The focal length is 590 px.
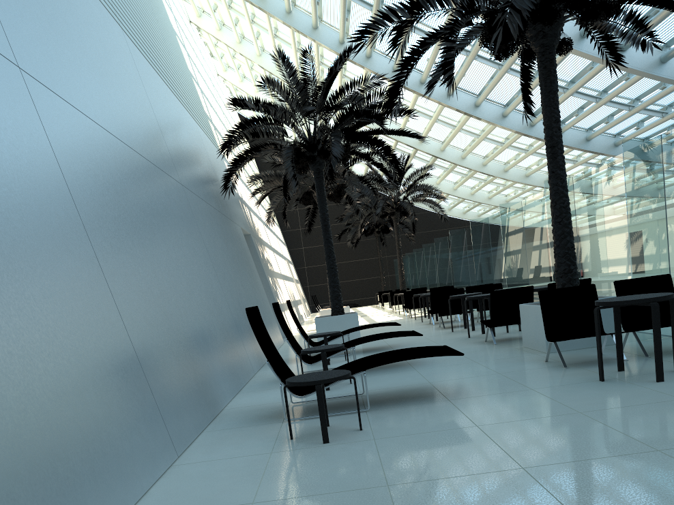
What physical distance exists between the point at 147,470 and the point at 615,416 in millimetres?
3458

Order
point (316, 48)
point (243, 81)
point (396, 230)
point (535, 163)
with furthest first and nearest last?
point (243, 81), point (396, 230), point (535, 163), point (316, 48)

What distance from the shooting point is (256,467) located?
13.6ft

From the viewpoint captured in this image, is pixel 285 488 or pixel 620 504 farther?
pixel 285 488

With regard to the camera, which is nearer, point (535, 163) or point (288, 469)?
point (288, 469)

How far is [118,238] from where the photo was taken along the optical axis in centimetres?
556

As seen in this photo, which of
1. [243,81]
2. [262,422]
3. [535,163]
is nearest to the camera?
[262,422]

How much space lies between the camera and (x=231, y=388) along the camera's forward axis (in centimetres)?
763

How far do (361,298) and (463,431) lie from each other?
34384mm

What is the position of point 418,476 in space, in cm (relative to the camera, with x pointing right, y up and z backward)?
(51, -137, -350)

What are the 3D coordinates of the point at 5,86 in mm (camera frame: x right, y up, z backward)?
(-2340, 1151, -4488)

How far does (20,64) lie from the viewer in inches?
195

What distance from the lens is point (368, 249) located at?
39.0 m

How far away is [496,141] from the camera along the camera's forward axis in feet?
77.6

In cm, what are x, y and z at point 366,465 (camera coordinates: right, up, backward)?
(20, -143, -386)

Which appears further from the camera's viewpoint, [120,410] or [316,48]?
[316,48]

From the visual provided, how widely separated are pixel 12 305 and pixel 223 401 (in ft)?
13.1

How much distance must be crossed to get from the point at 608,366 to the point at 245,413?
400 cm

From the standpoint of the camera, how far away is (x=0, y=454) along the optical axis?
2575 millimetres

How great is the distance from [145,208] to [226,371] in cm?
230

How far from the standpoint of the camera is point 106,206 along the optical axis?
221 inches

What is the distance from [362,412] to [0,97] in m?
3.84

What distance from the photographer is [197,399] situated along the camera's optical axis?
5.92m
